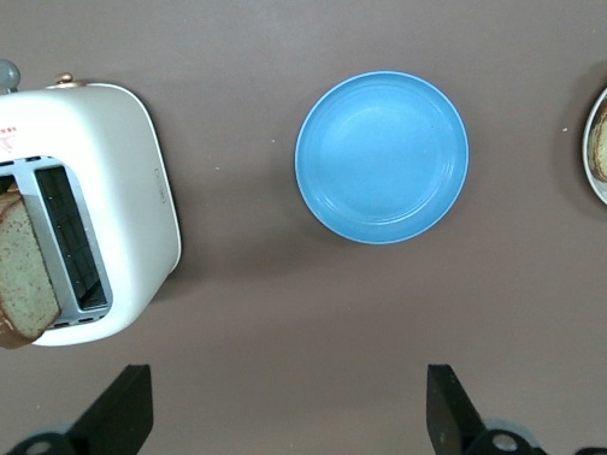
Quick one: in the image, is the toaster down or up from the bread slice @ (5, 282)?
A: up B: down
A
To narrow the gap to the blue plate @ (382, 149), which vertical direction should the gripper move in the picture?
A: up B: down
A
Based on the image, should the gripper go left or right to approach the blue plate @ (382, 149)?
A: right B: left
A
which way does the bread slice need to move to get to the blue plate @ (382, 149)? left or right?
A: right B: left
A
